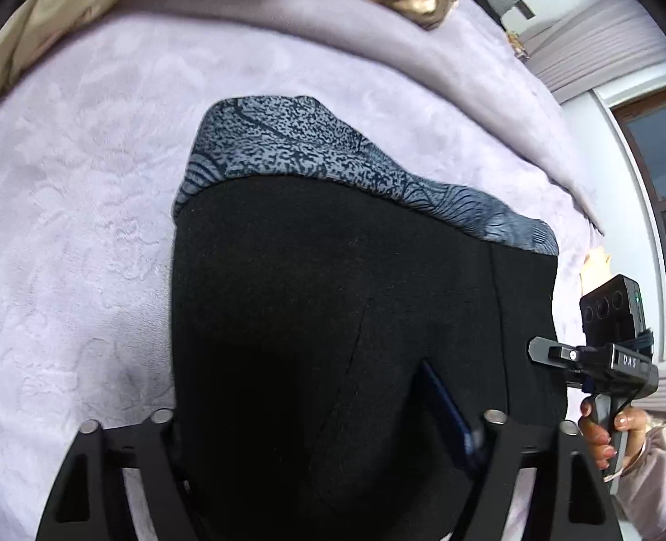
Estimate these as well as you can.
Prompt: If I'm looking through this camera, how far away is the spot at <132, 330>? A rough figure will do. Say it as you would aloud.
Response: four inches

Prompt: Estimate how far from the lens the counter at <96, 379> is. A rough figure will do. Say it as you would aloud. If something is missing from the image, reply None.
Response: None

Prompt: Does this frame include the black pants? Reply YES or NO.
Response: YES

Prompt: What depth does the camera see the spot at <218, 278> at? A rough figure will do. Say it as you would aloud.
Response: three inches

